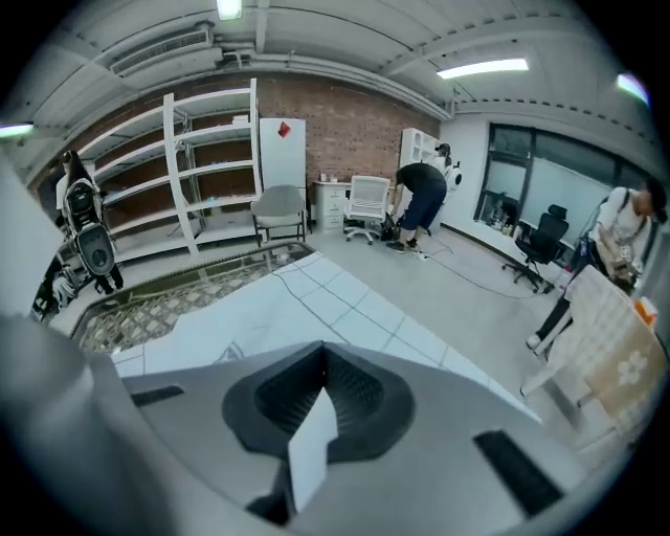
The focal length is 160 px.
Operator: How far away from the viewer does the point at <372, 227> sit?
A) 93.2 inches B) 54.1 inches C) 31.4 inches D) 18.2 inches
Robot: A
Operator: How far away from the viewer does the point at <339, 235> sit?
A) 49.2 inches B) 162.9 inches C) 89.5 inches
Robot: C
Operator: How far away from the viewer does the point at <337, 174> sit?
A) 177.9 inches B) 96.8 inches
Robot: B
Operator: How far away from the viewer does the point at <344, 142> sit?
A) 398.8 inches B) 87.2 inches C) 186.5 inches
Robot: B
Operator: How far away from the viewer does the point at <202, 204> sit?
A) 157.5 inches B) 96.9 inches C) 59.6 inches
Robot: C
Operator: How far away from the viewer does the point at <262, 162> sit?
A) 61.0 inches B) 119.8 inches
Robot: A
